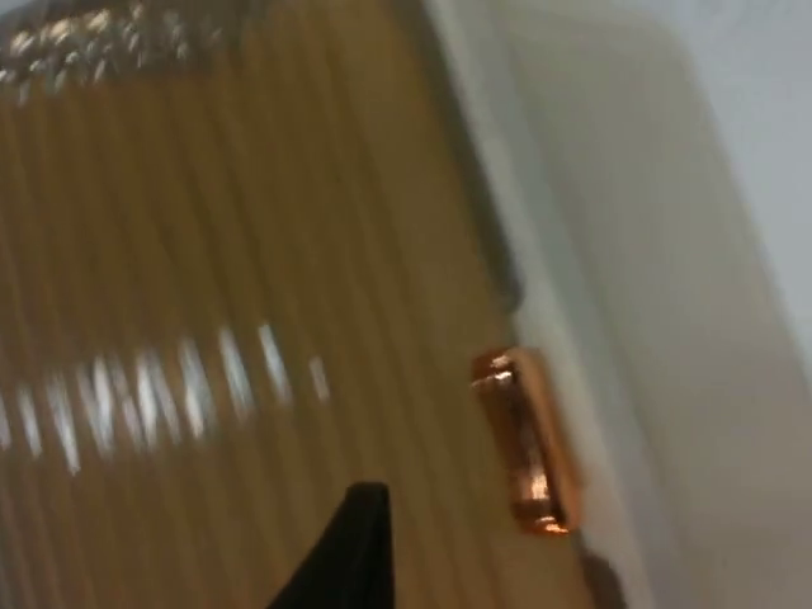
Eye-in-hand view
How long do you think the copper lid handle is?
It's about 0.04 m long.

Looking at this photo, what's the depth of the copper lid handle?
0.17 m, roughly.

